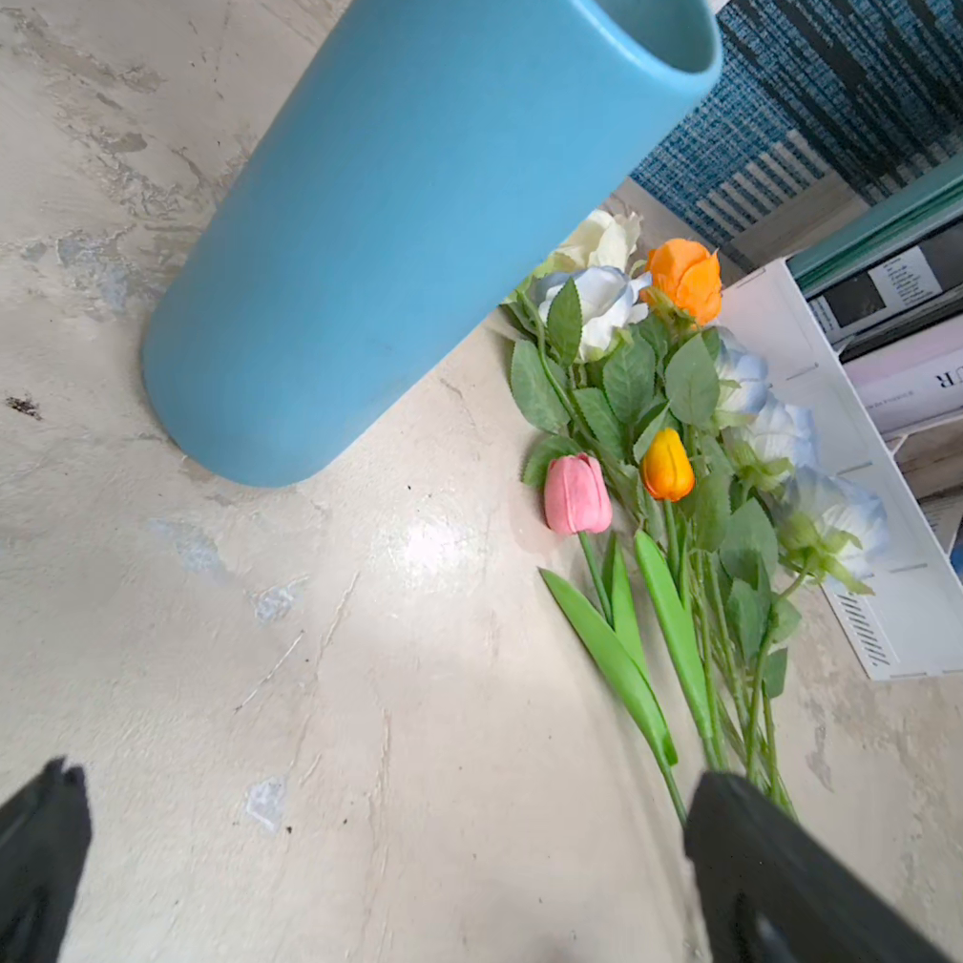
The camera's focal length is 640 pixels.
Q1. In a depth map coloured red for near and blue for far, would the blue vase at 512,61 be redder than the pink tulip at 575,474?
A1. yes

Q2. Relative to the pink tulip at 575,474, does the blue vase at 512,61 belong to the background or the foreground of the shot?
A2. the foreground

